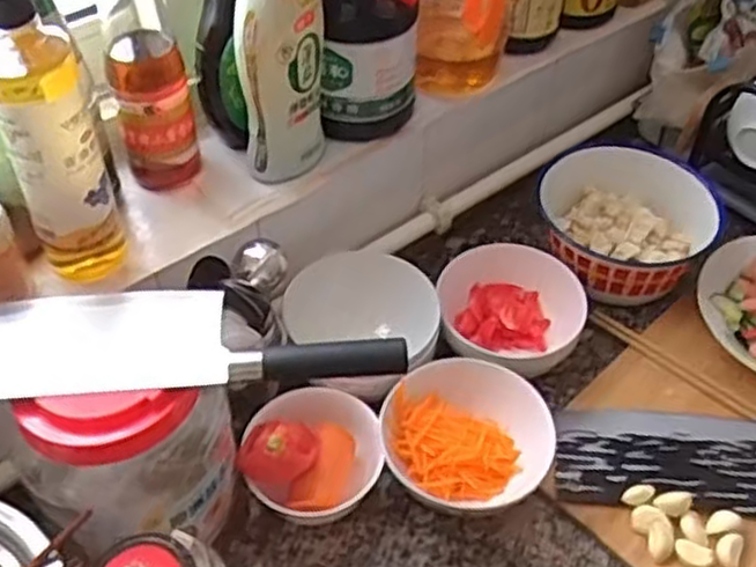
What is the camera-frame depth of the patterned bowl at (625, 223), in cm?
84.1
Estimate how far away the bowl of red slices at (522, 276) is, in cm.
76.6
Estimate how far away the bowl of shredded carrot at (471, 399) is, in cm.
68.0
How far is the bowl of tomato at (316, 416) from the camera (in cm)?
66.3
